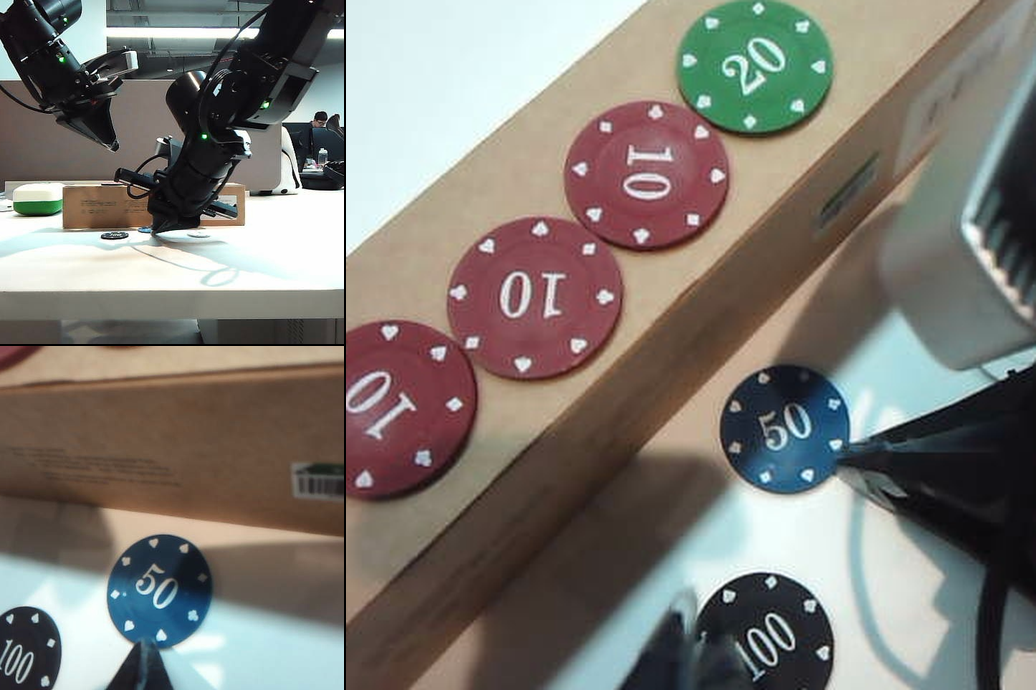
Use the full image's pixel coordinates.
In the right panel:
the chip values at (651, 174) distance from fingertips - 12 cm.
